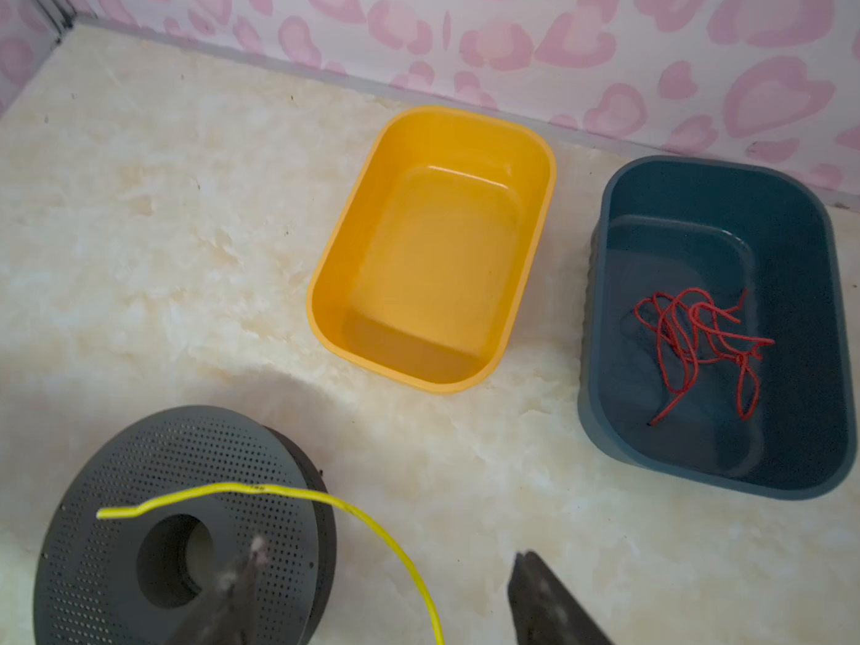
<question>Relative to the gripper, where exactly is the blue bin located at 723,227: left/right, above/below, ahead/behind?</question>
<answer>12.5 inches to the right, then 0.2 inches up, then 12.5 inches forward.</answer>
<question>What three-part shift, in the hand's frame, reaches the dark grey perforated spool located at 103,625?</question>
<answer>7.1 inches to the left, then 7.5 inches down, then 4.1 inches forward.</answer>
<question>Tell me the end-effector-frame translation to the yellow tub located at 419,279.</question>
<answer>1.6 inches to the right, then 1.7 inches down, then 12.7 inches forward.</answer>
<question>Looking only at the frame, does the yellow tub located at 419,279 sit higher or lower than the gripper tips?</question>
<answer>Higher.</answer>
